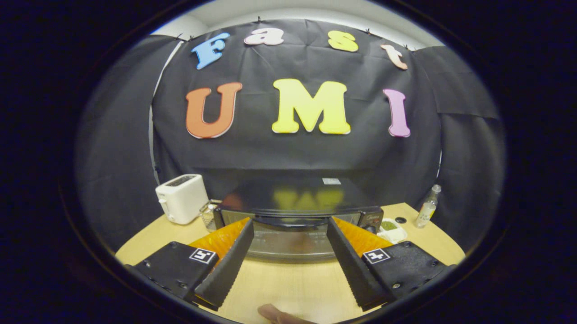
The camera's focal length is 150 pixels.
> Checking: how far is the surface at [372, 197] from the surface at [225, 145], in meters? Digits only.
0.777
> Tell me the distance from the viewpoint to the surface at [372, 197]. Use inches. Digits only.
25.7
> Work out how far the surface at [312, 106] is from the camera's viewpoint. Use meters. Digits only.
0.584
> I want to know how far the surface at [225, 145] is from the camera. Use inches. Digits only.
23.3
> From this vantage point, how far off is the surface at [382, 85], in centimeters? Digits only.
54.8
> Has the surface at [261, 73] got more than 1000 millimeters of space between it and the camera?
no
